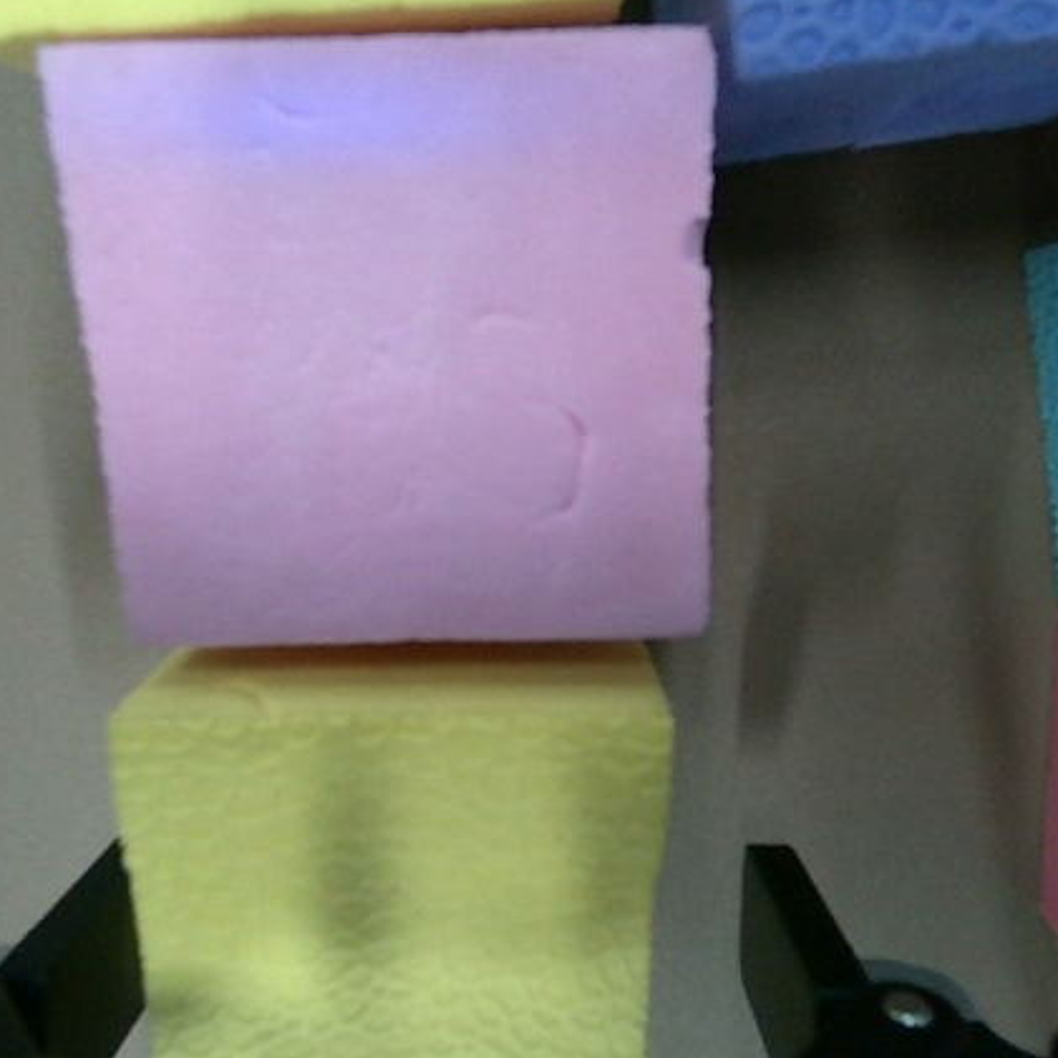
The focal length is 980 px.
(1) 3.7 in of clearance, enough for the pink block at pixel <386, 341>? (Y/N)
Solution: Y
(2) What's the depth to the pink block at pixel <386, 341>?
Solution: Close to 96 mm.
